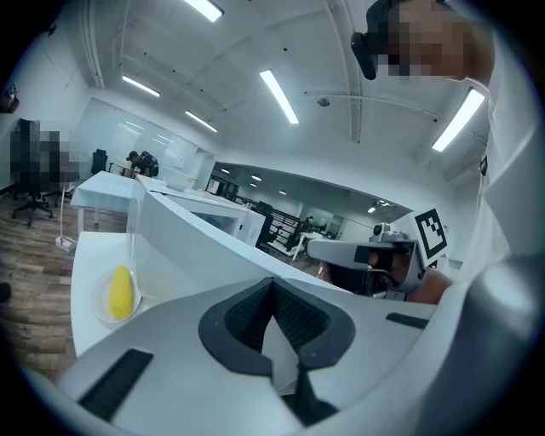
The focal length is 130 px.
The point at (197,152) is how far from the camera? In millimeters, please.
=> It's roughly 4663 mm from the lens.
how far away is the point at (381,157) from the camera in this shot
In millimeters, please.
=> That's 2395 mm.
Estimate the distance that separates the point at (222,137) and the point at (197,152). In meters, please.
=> About 1.389 m apart.
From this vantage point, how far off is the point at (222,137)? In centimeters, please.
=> Close to 519.9 cm.
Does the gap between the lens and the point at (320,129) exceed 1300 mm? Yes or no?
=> Yes
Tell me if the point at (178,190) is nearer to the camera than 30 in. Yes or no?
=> Yes
